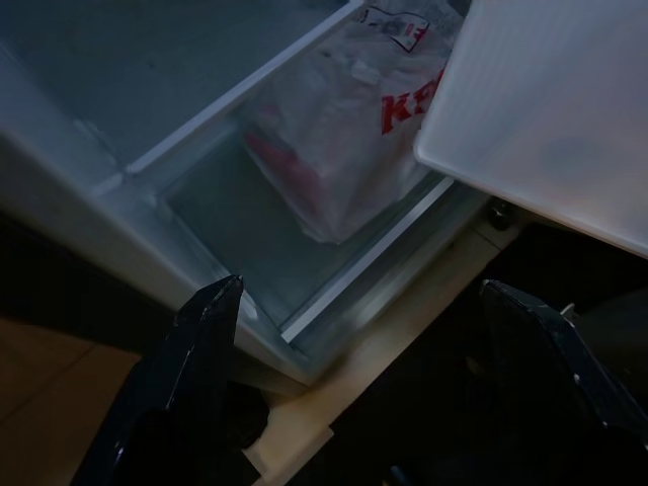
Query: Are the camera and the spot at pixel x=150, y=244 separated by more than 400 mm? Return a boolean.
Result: False
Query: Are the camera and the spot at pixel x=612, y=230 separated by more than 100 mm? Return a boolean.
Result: True
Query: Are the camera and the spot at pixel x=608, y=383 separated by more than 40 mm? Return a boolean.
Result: True
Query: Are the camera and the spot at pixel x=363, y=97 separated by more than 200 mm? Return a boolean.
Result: True
